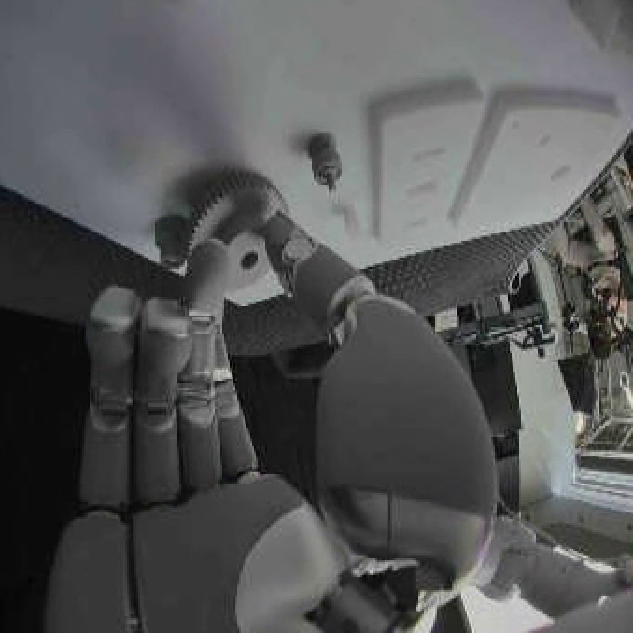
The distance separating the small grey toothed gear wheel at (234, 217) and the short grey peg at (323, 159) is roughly 2 inches.
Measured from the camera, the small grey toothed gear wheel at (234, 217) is 5 inches away.
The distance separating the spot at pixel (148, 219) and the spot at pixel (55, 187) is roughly 2 inches.
